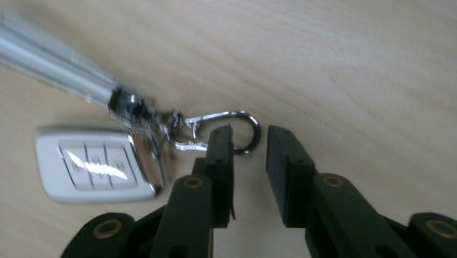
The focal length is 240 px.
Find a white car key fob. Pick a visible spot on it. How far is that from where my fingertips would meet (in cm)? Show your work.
Where the fingertips would meet: at (246, 142), depth ≈ 11.2 cm
White car key fob: at (100, 165), depth ≈ 11.4 cm
Forward = object depth − fingertip depth = 11.4 − 11.2 = 0.2 cm
Right of the fingertips ≈ -7.1 cm
Down from the fingertips ≈ 1.1 cm
Straight-line distance = √(forward² + right² + down²) = √(0.2² + (-7.1)² + 1.1²) = 7.2 cm
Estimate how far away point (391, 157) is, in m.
0.11
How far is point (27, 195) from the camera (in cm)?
14.3
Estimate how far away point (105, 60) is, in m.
0.12
